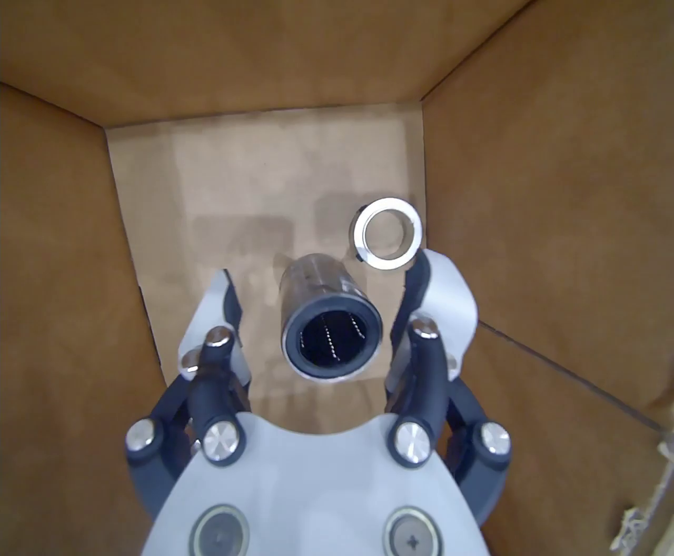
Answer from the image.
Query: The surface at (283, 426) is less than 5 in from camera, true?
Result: No
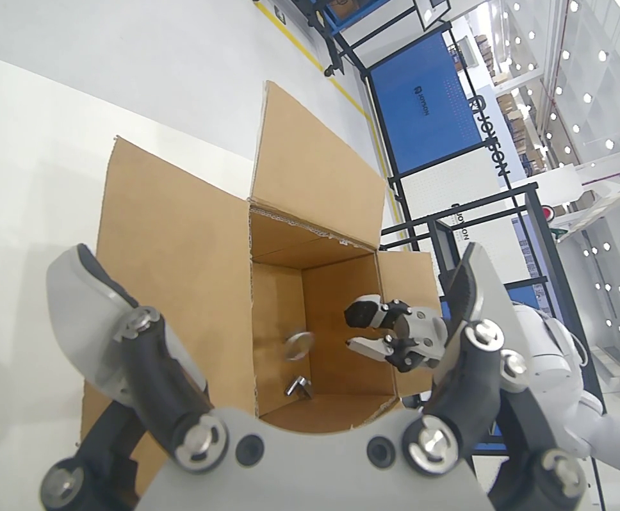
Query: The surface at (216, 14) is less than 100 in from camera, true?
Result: Yes
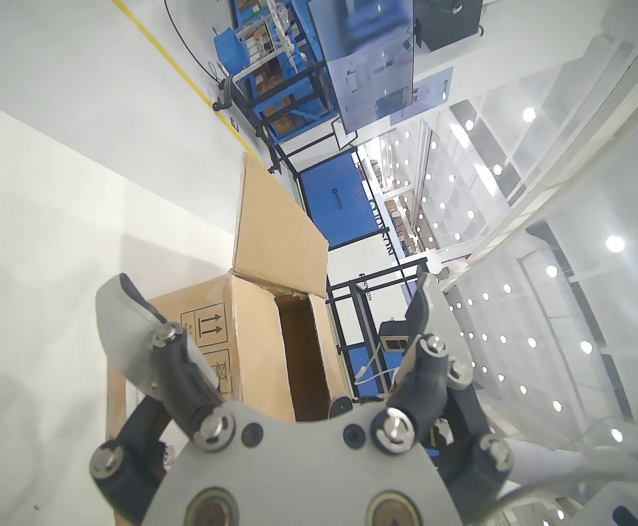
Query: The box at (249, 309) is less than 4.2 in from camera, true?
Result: No
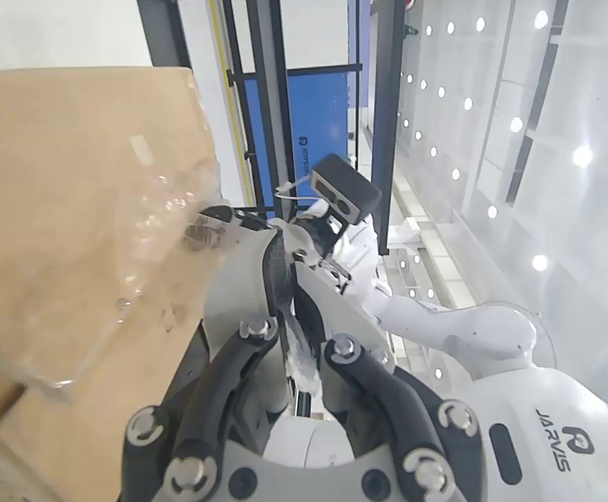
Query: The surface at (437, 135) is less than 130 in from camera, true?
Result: No
